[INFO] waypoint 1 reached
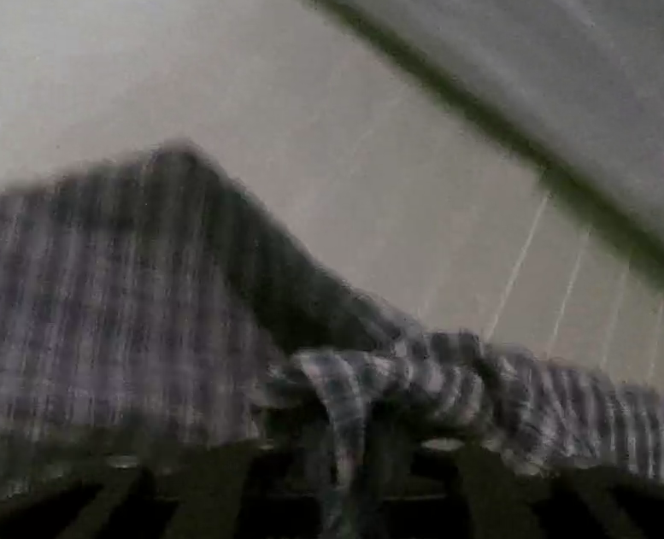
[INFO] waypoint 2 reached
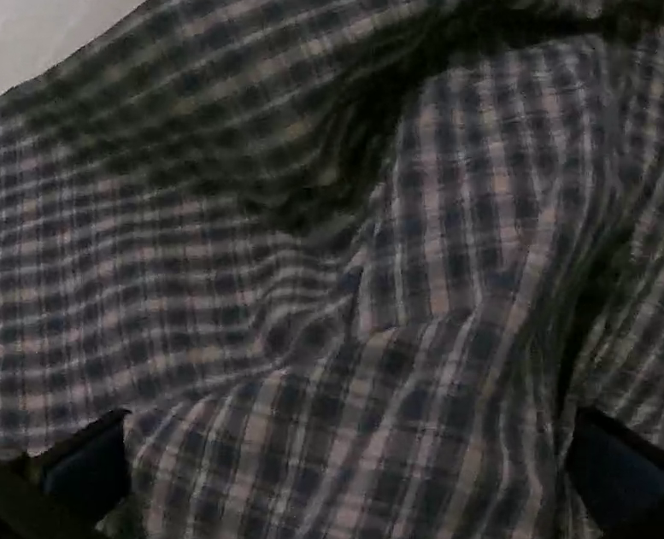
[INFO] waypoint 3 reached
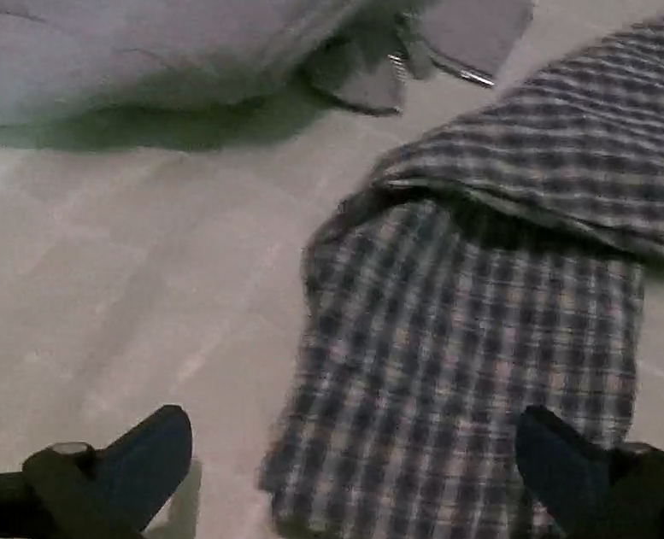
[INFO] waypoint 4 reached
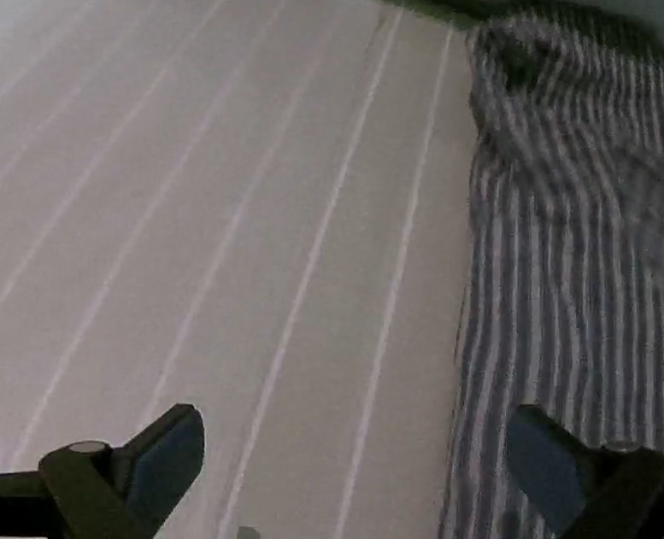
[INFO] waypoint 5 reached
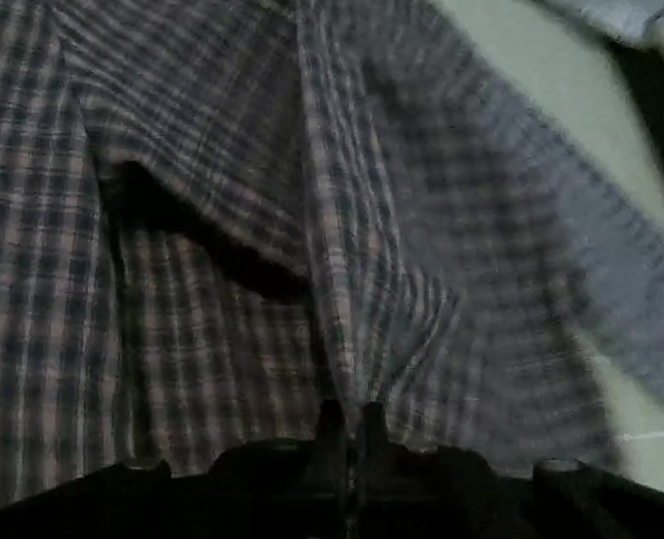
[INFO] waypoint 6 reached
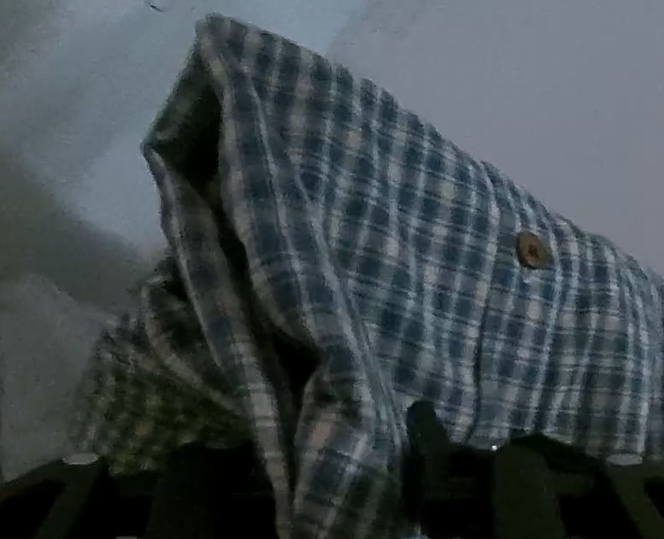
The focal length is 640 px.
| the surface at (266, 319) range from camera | 10.9 centimeters |
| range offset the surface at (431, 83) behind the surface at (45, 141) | 9.1 centimeters |
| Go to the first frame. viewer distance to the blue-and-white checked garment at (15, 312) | 20.3 centimeters |
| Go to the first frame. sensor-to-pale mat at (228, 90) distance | 31.6 centimeters |
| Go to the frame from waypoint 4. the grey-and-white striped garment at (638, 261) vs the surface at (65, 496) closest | The surface at (65, 496) |
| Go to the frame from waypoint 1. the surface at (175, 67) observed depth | 31.0 centimeters |
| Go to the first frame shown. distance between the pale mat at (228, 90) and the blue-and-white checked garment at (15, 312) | 16.5 centimeters |
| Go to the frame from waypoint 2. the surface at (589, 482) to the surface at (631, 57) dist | 13.9 centimeters |
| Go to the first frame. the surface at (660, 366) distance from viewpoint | 34.7 centimeters |
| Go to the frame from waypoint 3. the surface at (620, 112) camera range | 24.4 centimeters |
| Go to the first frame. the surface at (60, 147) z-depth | 25.6 centimeters |
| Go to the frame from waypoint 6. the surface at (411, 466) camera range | 10.7 centimeters |
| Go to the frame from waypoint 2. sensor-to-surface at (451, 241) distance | 14.5 centimeters |
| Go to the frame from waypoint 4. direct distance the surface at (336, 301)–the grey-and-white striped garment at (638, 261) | 14.2 centimeters |
